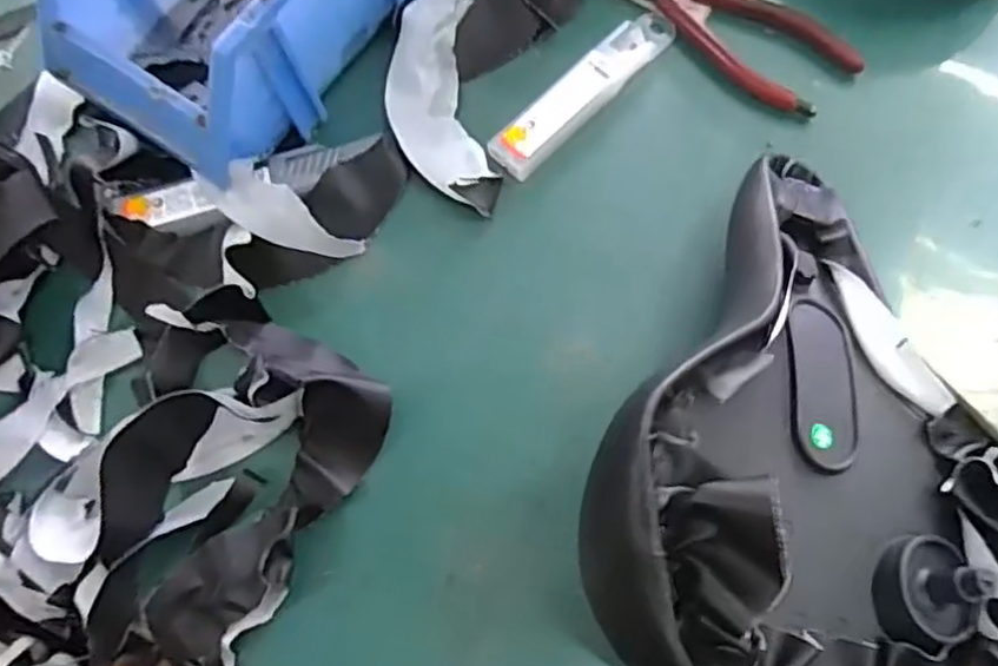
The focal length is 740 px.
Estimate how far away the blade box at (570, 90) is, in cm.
39.0
